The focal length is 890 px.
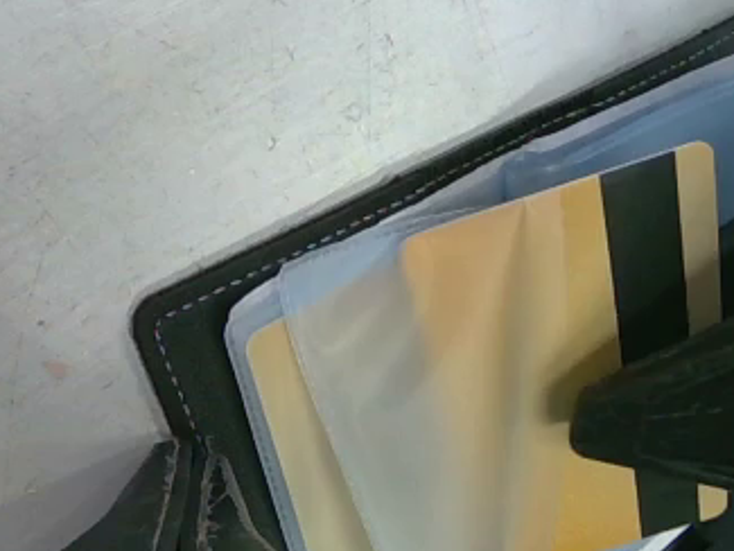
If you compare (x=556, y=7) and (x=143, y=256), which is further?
(x=556, y=7)

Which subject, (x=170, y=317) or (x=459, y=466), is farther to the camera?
(x=459, y=466)

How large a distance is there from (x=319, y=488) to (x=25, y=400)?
0.055m

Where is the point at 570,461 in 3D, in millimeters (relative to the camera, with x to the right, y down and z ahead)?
(40, 37, 181)

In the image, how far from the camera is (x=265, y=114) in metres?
0.146

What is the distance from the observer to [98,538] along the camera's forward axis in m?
0.096

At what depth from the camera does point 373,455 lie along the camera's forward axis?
0.532 feet

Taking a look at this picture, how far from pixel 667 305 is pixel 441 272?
0.043 m

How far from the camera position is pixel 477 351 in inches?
6.63

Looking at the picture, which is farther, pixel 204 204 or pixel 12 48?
pixel 204 204

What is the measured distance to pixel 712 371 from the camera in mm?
152

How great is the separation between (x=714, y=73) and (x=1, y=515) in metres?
0.165

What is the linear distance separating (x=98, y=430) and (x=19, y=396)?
0.015 m

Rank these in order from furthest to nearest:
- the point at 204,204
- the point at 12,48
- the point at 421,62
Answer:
the point at 421,62 → the point at 204,204 → the point at 12,48

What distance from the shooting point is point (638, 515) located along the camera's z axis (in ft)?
0.616

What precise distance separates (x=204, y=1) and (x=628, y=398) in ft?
0.314

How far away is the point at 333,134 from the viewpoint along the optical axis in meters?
0.155

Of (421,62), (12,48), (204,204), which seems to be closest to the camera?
(12,48)

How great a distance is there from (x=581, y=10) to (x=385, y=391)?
8.4cm

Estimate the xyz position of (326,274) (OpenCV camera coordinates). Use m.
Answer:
(-0.007, 0.000, 0.152)

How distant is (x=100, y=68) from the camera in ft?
0.422

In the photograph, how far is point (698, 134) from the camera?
195mm

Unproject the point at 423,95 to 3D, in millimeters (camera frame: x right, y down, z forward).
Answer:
(9, -32, 165)
